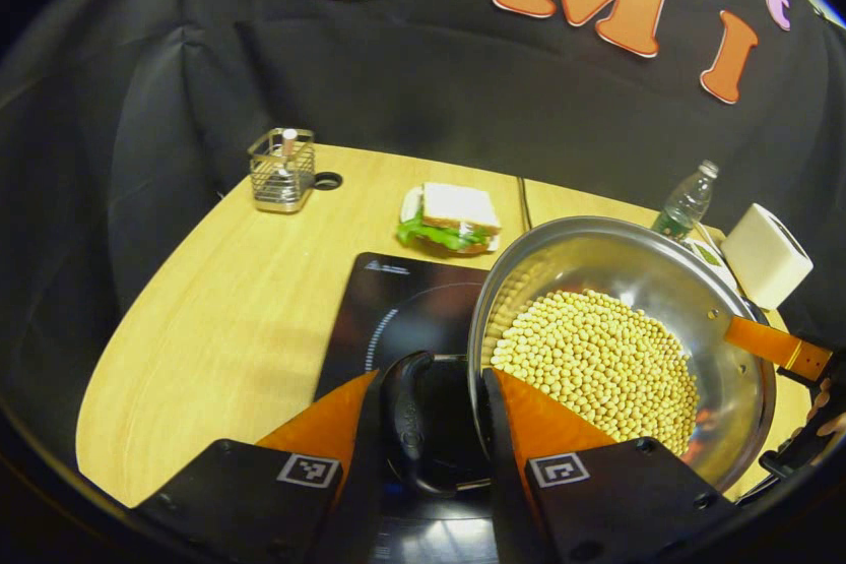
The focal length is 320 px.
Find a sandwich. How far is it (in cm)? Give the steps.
Pixel: (448, 212)
Edge pixels: (402, 210), (500, 226)
Size in pixels = sqrt((500 - 402)^2 + (226 - 210)^2) = 99 px
Physical size: about 14.5 cm
Distance = focal length * physical size / size in pixels = 320 * 14.5 / 99 = 46.9 cm
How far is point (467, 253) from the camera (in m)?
0.43
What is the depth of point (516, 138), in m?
0.62
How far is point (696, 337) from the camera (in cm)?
20.8
